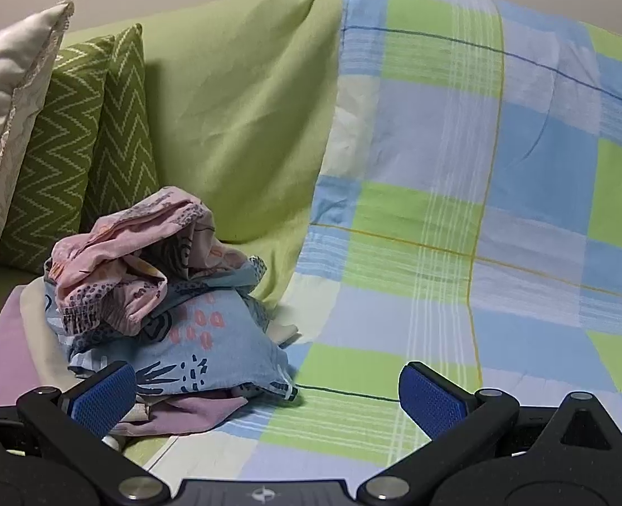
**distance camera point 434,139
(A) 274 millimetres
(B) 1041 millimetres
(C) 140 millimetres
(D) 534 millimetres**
(D)

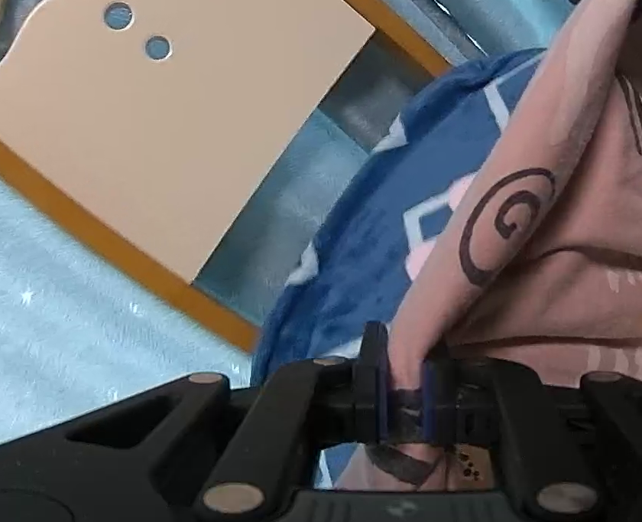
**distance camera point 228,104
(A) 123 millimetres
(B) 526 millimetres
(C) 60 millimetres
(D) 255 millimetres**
(B)

